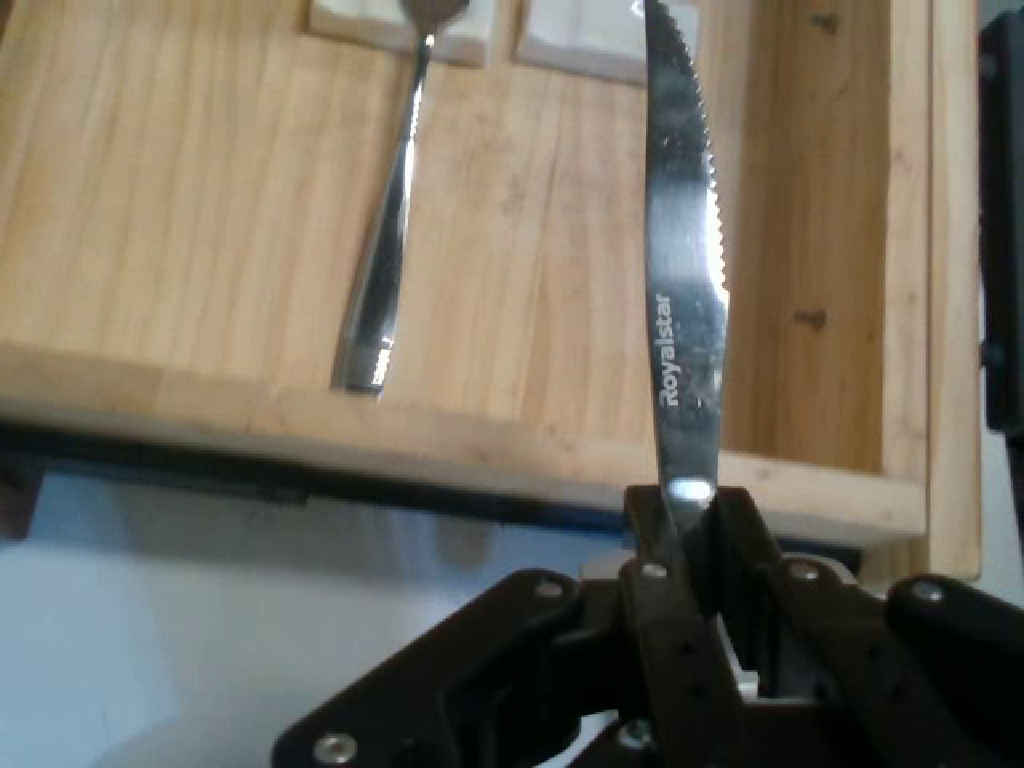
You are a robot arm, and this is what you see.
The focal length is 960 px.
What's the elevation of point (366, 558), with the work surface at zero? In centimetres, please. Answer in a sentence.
Point (366, 558) is 0.0 centimetres above the work surface.
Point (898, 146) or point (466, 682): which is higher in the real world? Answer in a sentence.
The one that's higher is point (466, 682).
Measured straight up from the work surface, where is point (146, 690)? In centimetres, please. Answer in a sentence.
Measured up from the work surface, point (146, 690) is at 0.0 centimetres.
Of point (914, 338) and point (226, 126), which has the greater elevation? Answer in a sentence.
The one that's higher is point (914, 338).
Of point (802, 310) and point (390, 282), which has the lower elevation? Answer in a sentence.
Of point (802, 310) and point (390, 282), point (390, 282) is lower.
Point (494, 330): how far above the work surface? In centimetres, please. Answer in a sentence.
Relative to the work surface, the height of point (494, 330) is 2.3 centimetres.
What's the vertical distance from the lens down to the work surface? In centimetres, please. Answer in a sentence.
The lens's height over the work surface is 38.0 centimetres.
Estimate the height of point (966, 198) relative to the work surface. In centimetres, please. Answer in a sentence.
Measured up from the work surface, point (966, 198) is at 11.7 centimetres.
